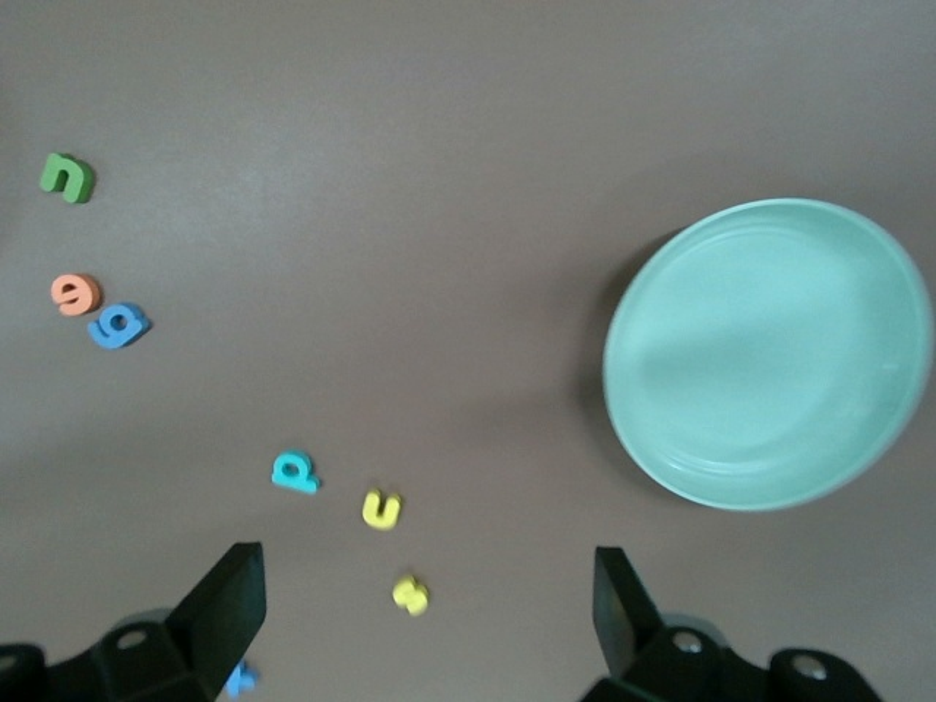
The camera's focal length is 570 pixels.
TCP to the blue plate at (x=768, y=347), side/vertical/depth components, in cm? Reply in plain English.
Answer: You'd move 20.4 centimetres to the right, 4.0 centimetres up and 20.4 centimetres forward.
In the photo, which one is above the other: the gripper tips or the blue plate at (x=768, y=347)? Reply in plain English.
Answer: In the photo, the blue plate at (x=768, y=347) is above the gripper tips.
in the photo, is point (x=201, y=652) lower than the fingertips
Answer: Yes.
